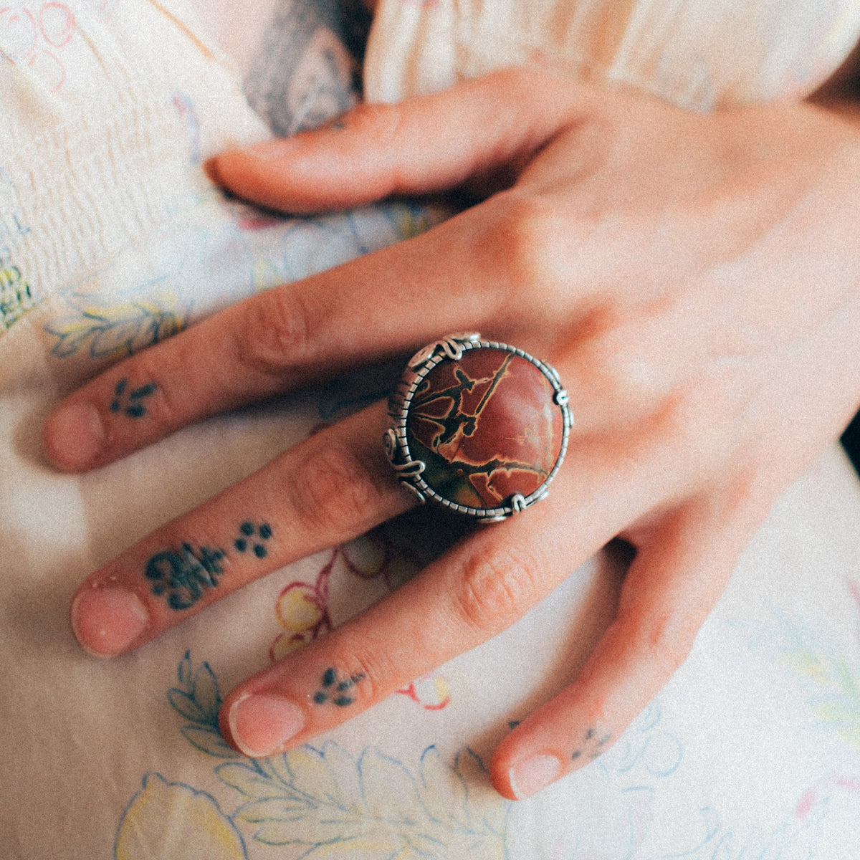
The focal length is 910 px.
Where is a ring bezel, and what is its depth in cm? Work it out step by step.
Pixel: (401, 417)
Edges: (410, 358), (527, 507)
Apparent span = √((527 − 410)² + (507 − 358)²) = 189 px
Physical span ≈ 3.0 cm
Distance from the camera = focal length × physical span ÷ apparent span = 910 × 3.0 ÷ 189 = 14.4 cm
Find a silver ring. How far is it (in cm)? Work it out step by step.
Pixel: (477, 427)
Edges: (401, 378), (553, 477)
Apparent span = √((553 − 401)² + (477 − 378)²) = 181 px
Physical span ≈ 2.9 cm
Distance from the camera = focal length × physical span ÷ apparent span = 910 × 2.9 ÷ 181 = 14.6 cm
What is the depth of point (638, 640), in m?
0.154
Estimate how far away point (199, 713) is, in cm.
13.7
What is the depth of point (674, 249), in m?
0.174
